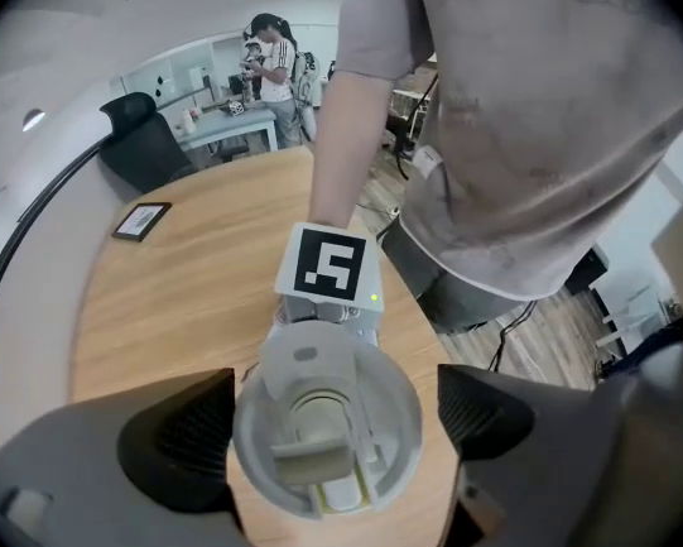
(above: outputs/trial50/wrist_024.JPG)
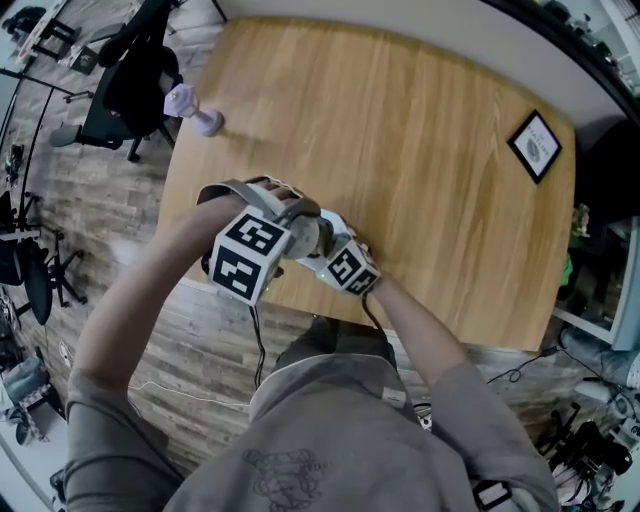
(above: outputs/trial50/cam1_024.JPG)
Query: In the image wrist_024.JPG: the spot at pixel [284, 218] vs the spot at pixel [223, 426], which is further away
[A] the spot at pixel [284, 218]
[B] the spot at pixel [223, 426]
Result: [A]
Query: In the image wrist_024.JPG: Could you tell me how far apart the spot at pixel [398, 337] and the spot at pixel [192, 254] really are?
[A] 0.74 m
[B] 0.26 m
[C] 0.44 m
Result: [C]
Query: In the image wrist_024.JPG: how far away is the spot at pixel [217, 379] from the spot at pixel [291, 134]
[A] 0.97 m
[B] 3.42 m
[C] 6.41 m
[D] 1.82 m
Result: [D]
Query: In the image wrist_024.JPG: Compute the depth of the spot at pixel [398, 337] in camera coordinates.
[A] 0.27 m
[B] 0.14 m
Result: [A]
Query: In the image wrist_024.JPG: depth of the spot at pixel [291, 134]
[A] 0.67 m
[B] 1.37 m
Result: [B]
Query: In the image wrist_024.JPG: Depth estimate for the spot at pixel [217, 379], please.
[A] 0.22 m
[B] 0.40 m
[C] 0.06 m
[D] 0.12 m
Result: [C]
